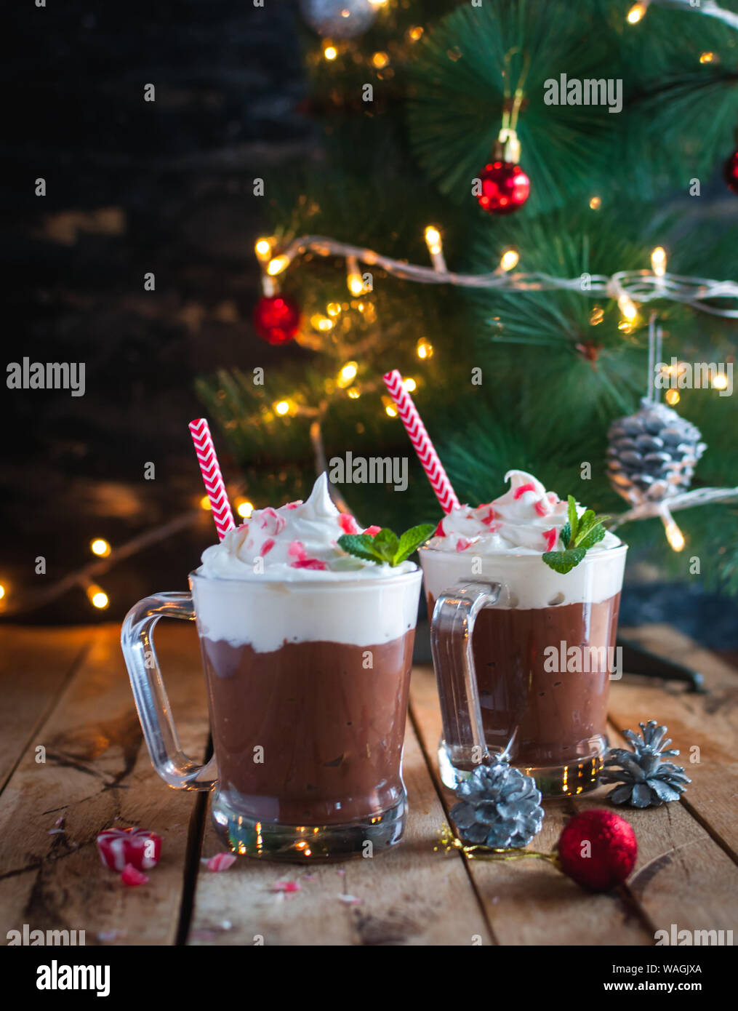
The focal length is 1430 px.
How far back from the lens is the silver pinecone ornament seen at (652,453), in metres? 0.706
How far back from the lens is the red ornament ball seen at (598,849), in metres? 0.488
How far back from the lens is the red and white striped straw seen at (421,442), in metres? 0.626
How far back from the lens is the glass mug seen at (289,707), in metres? 0.508
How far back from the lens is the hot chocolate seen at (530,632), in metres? 0.563
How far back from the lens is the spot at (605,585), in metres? 0.575
